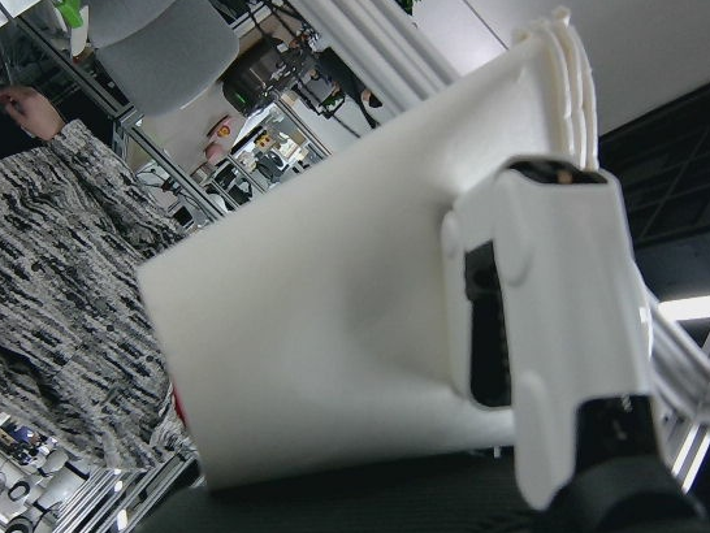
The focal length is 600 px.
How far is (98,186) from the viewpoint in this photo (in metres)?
1.414

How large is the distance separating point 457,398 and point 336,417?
0.104 ft

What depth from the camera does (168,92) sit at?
6.076 ft

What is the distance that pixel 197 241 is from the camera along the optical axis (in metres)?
0.156

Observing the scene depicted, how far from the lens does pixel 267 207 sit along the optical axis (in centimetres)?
15.4

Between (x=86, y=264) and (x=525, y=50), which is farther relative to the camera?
(x=86, y=264)

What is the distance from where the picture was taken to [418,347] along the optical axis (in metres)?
0.152

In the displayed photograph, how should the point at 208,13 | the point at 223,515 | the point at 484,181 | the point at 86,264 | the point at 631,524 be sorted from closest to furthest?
1. the point at 631,524
2. the point at 484,181
3. the point at 223,515
4. the point at 86,264
5. the point at 208,13

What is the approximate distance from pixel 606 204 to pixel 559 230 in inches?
0.41

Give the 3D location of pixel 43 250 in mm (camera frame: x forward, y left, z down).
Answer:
(1274, 651, -34)

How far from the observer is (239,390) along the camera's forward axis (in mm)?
150

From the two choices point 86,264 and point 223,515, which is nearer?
point 223,515

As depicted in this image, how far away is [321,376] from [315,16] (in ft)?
1.397

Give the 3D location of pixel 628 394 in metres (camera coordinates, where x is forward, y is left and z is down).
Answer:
(0.090, -0.041, 0.019)

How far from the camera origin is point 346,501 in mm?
147

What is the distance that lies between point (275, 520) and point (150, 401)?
1311 millimetres

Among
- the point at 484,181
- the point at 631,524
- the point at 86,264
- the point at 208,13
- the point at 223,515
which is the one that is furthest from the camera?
the point at 208,13

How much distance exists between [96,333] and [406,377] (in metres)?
1.261

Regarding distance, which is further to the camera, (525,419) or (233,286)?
(233,286)

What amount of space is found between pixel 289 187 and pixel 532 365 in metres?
0.081

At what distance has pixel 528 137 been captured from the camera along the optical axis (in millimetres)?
164

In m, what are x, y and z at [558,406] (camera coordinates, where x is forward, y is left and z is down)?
(0.093, -0.032, 0.022)

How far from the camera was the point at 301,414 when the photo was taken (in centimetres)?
16.7
